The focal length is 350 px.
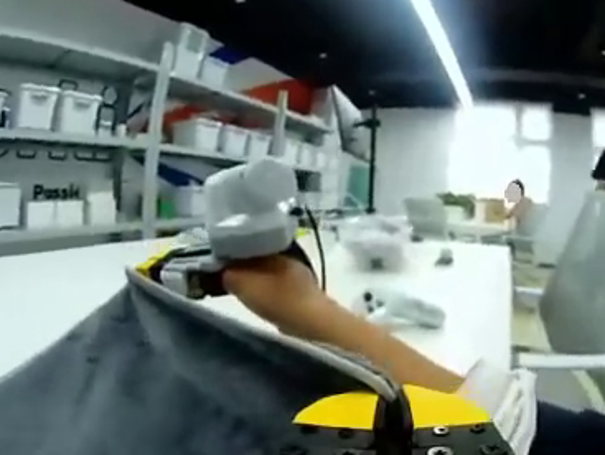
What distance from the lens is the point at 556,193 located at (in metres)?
4.096

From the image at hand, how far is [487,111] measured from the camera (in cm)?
463.0

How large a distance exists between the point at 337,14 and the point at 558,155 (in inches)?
148.30

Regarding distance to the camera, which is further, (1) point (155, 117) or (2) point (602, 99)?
(2) point (602, 99)

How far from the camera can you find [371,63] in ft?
13.417

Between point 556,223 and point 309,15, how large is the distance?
4.309 m

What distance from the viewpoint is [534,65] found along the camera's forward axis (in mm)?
3258

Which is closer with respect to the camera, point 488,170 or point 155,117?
point 155,117

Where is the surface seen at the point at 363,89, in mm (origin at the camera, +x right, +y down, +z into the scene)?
(854, -2114, 5035)

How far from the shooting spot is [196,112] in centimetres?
331.0

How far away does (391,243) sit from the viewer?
807 millimetres

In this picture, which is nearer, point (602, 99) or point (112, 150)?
point (112, 150)

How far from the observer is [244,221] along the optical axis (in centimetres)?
26.2

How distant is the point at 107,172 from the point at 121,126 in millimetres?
463

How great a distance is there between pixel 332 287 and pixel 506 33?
11.856 feet

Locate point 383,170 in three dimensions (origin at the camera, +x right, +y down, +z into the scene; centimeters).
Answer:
(124.5, -89.7, 533.8)

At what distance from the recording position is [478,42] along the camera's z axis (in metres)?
3.113
